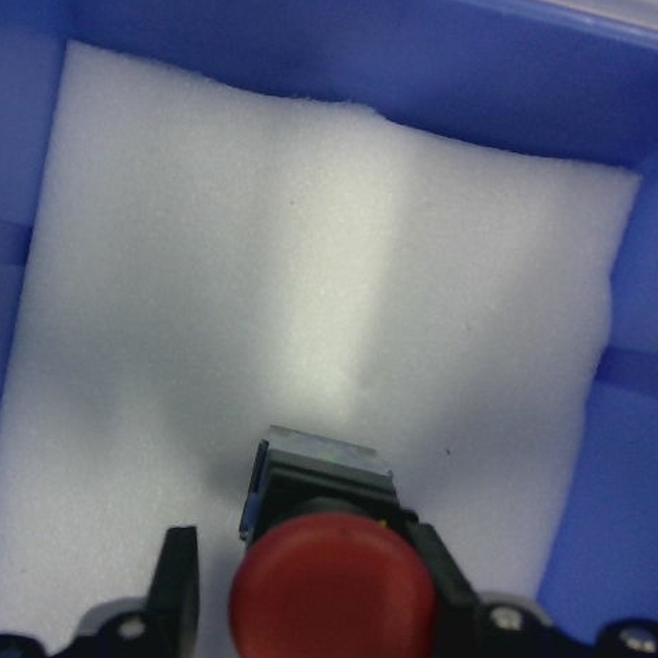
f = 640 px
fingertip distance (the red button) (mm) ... 32
